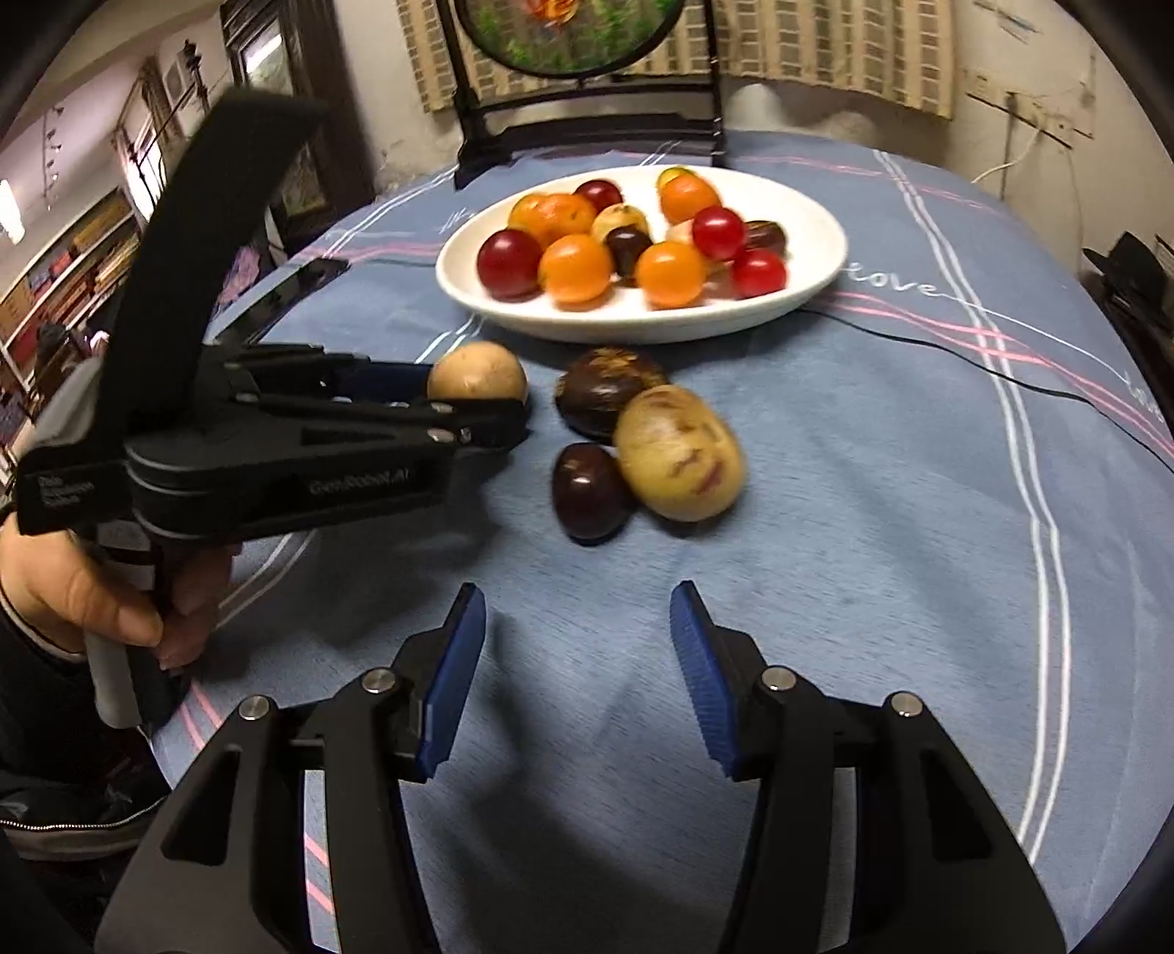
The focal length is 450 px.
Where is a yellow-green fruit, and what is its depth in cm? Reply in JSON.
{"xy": [682, 461], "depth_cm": 12.6}
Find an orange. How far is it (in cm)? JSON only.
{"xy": [670, 269], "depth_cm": 19.9}
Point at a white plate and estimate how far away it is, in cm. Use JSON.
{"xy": [817, 243], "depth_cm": 22.3}
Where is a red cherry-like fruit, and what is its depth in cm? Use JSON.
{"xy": [756, 273], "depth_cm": 20.1}
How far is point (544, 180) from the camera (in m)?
0.419
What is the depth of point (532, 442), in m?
0.185
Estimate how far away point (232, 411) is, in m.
0.081
